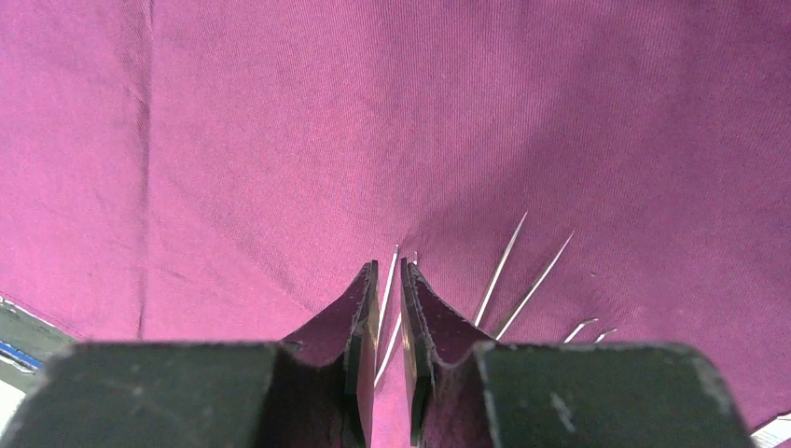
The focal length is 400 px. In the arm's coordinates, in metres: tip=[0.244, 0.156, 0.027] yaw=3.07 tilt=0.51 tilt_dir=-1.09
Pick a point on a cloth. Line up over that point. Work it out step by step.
Cloth: pixel (248, 139)
Where the gripper would land: (401, 248)
Gap right in the image ≈ -0.064 m
Gap up in the image ≈ 0.041 m
Image right, in the arm's axes = (cos(yaw), sin(yaw)) = (cos(3.07), sin(3.07)) = (-0.997, 0.072)
Image up, in the arm's axes = (-sin(yaw), cos(yaw)) = (-0.072, -0.997)
Move = gap right * image right + gap up * image up = -0.064 * (-0.997, 0.072) + 0.041 * (-0.072, -0.997) = (0.061, -0.045) m
New position = tip + move = (0.244, 0.156) + (0.061, -0.045) = (0.305, 0.111) m
Length of the move = sqrt(0.061^2 + (-0.045)^2) = 0.076 m
Lined up before moving (within 0.02 m)? 0.076 >= 0.02, so no
